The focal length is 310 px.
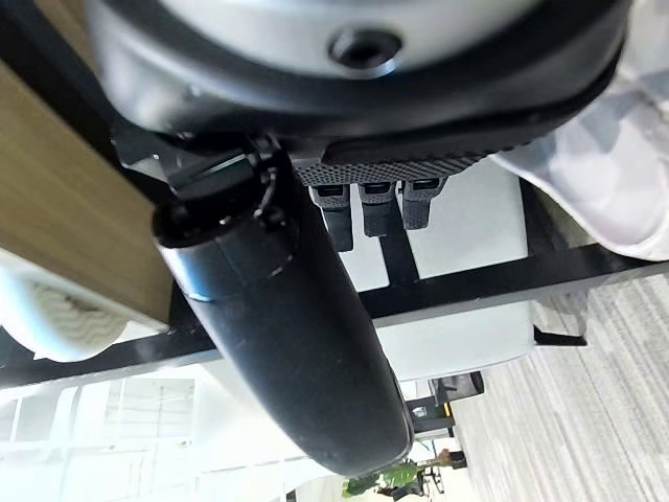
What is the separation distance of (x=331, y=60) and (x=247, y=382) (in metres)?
0.066

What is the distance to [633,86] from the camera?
0.170 metres

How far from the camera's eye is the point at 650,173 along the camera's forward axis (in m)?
0.171

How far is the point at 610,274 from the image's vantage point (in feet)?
0.693

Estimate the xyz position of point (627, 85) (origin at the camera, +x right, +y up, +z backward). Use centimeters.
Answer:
(16.3, 9.7, -17.3)

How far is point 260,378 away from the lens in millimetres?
71

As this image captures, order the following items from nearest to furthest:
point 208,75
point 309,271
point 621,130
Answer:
point 208,75 < point 309,271 < point 621,130

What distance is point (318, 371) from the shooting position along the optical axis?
72 millimetres

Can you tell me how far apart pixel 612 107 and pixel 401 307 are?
0.583 feet

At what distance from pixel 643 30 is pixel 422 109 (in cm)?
19.9

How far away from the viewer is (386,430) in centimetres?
8.8

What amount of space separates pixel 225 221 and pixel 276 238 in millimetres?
10

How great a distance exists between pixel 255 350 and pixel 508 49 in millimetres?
67

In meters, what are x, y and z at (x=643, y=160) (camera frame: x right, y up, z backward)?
(0.171, 0.055, -0.173)

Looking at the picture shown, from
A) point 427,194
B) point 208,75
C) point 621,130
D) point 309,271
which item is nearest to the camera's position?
point 208,75

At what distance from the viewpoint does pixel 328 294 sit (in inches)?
2.74

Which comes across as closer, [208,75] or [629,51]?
[208,75]

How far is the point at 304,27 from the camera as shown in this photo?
39 mm

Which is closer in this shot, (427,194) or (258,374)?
(258,374)

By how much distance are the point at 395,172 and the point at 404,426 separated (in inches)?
2.92

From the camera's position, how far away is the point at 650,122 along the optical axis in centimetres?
16.6

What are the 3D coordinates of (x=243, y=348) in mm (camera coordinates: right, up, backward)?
(-19, -19, -67)

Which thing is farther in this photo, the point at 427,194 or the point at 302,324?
the point at 427,194
